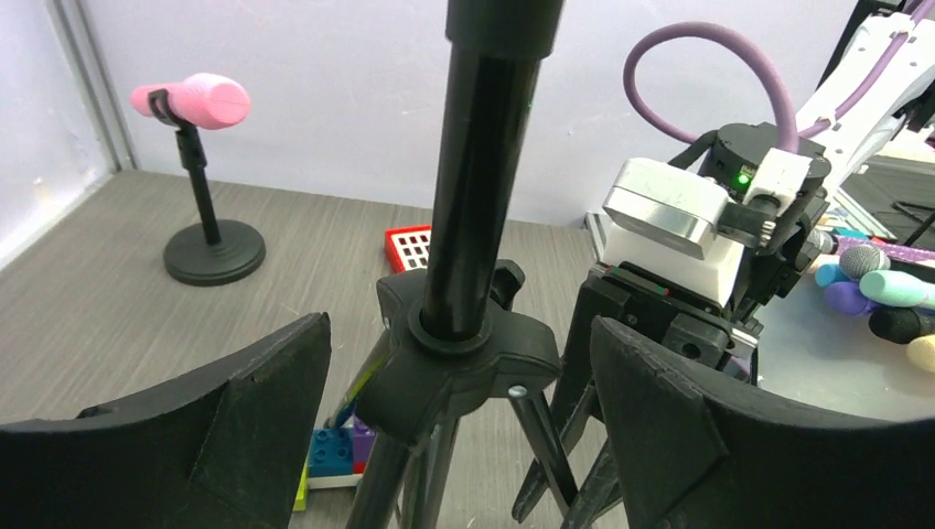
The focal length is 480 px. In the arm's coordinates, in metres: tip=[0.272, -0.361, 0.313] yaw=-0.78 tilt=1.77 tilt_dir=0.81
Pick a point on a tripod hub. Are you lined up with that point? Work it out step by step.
Tripod hub: pixel (463, 352)
Where the gripper would land if it went straight down: below the image
Gap right in the image ≈ 0.001 m
Gap up in the image ≈ -0.013 m, ignoring height (the point only appears above the landing spot because of the viewpoint)
Image right, in the arm's axes = (cos(yaw), sin(yaw)) = (cos(-0.78), sin(-0.78)) = (0.711, -0.703)
Image up, in the arm's axes = (-sin(yaw), cos(yaw)) = (0.703, 0.711)
Move = gap right * image right + gap up * image up = 0.001 * (0.711, -0.703) + (-0.013) * (0.703, 0.711) = (-0.008, -0.010) m
Target = tip + move = (0.272, -0.361) + (-0.008, -0.010) = (0.264, -0.371) m
Length of the move = sqrt((-0.008)^2 + (-0.010)^2) = 0.013 m
Lined up (within 0.02 m)? 0.013 < 0.02, so yes
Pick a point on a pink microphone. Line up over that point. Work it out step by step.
Pink microphone: pixel (193, 98)
Where the gripper would land if it went straight down: below the image
Gap right in the image ≈ -0.216 m
Gap up in the image ≈ 0.277 m
Image right, in the arm's axes = (cos(yaw), sin(yaw)) = (cos(-0.78), sin(-0.78)) = (0.711, -0.703)
Image up, in the arm's axes = (-sin(yaw), cos(yaw)) = (0.703, 0.711)
Move = gap right * image right + gap up * image up = -0.216 * (0.711, -0.703) + 0.277 * (0.703, 0.711) = (0.041, 0.349) m
Target = tip + move = (0.272, -0.361) + (0.041, 0.349) = (0.313, -0.012) m
Length of the move = sqrt(0.041^2 + 0.349^2) = 0.351 m
Lined up before moving (within 0.02 m)? 0.351 >= 0.02, so no
